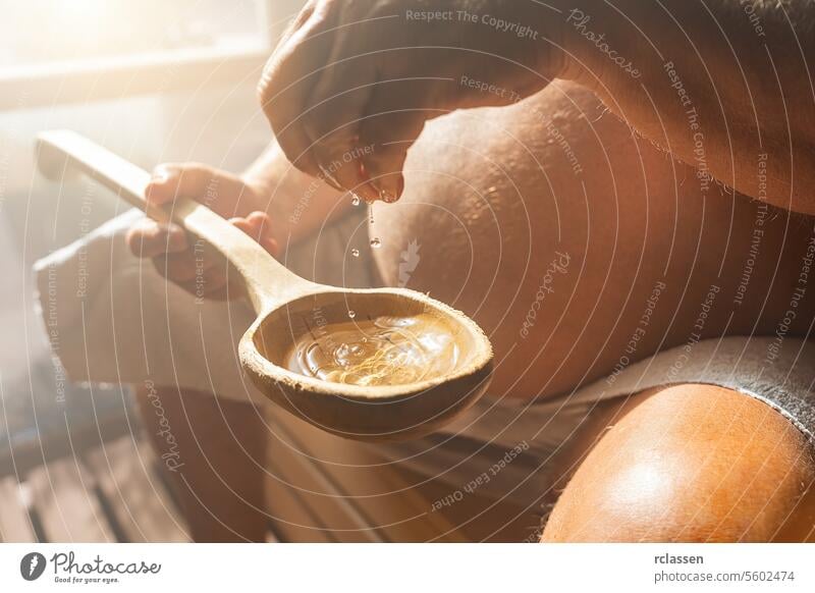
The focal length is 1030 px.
How long would a straight line from the ladle handle seen at (x=179, y=212) to the wooden ladle seen at (x=291, y=311) be?
A) 8 cm
B) 19 cm
C) 12 cm
Answer:
C) 12 cm
